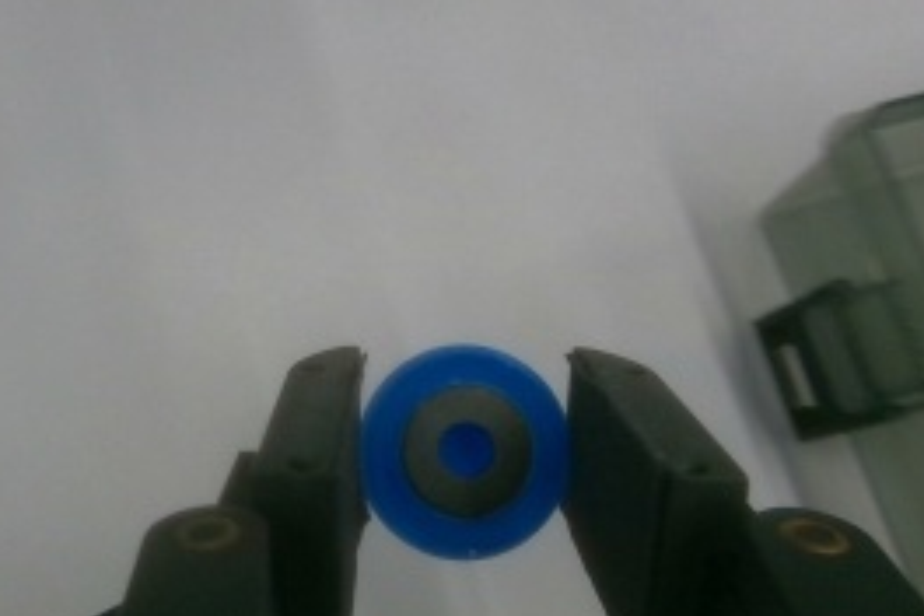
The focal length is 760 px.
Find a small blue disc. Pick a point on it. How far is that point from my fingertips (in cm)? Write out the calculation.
Where the fingertips would meet: at (454, 401), depth ≈ 11.2 cm
Small blue disc: at (460, 365), depth ≈ 8.6 cm
Forward = object depth - fingertip depth = 8.6 - 11.2 = -2.6 cm
Right of the fingertips ≈ -0.1 cm
Down from the fingertips ≈ -0.6 cm
Straight-line distance = √(forward² + right² + down²) = √((-2.6)² + (-0.1)² + (-0.6)²) = 2.7 cm
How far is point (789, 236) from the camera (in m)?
0.157
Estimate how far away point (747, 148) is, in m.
0.172
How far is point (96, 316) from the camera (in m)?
0.156
